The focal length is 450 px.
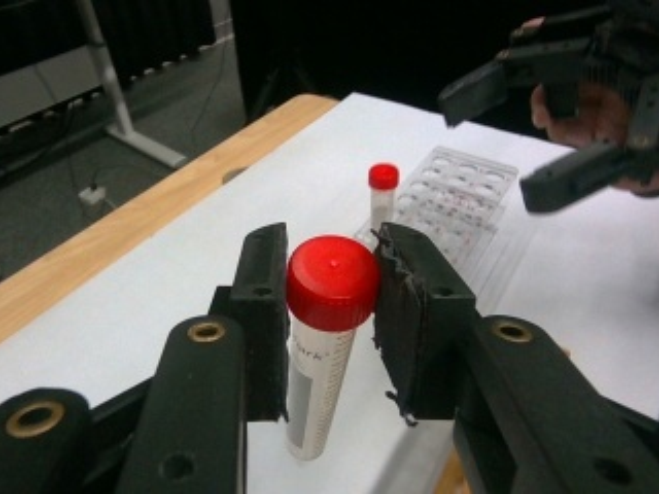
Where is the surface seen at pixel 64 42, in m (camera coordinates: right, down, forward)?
(-1.174, -0.911, 1.877)

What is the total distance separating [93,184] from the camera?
1607mm

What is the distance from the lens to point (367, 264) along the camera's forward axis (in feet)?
0.30

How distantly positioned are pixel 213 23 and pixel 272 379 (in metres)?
2.90

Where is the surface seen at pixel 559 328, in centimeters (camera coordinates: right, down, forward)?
(18.3, 6.5, 37.5)

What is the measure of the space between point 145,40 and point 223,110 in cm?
67.0

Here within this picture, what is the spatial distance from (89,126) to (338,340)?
220.7cm

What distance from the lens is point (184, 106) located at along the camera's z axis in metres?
2.05

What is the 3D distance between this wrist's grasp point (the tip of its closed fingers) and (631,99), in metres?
0.20

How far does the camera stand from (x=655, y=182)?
270 mm

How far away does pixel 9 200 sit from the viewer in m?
1.54

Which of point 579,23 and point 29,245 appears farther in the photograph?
point 29,245

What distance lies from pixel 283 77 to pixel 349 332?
1611mm

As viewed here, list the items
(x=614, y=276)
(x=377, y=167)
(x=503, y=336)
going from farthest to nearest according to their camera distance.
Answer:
(x=614, y=276), (x=377, y=167), (x=503, y=336)

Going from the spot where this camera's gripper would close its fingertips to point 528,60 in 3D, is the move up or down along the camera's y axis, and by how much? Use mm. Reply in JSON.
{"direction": "up", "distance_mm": 115}

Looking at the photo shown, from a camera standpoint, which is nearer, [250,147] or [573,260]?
[573,260]

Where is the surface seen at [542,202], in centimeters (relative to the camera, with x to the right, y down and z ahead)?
(9.6, -2.0, 21.2)

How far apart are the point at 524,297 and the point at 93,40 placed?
1.71 metres

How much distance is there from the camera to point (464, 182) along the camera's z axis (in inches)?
15.85

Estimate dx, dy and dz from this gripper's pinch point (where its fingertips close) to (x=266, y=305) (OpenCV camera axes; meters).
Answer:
(-0.010, 0.002, -0.041)

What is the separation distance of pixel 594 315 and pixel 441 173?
6.73 inches

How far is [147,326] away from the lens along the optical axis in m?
0.37

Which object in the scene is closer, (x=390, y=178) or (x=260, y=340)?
(x=260, y=340)

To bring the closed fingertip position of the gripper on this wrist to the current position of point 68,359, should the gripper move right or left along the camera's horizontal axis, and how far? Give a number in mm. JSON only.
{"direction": "left", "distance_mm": 212}

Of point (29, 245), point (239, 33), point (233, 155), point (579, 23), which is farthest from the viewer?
point (239, 33)

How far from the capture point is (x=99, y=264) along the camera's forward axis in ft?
1.49

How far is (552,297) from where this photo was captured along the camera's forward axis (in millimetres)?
399
